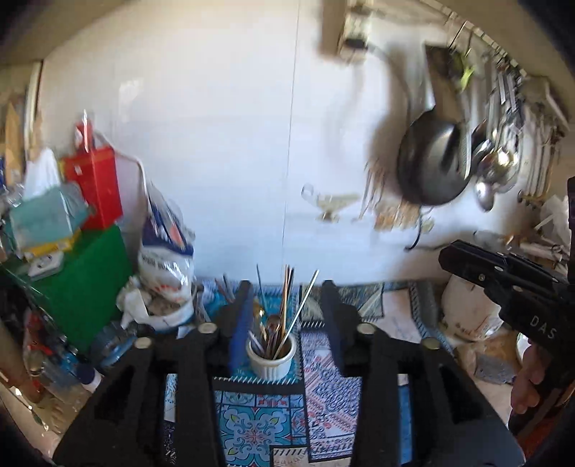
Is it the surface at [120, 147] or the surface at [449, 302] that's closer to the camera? the surface at [120, 147]
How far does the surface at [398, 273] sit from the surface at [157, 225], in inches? 24.4 inches
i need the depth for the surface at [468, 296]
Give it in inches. 16.5 inches
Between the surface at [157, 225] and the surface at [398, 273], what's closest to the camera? the surface at [157, 225]
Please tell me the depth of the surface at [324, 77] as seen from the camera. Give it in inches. 13.9 inches
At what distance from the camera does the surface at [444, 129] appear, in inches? 12.5 inches
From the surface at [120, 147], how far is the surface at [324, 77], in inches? 19.1 inches
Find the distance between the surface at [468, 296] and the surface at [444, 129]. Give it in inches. 16.7 inches
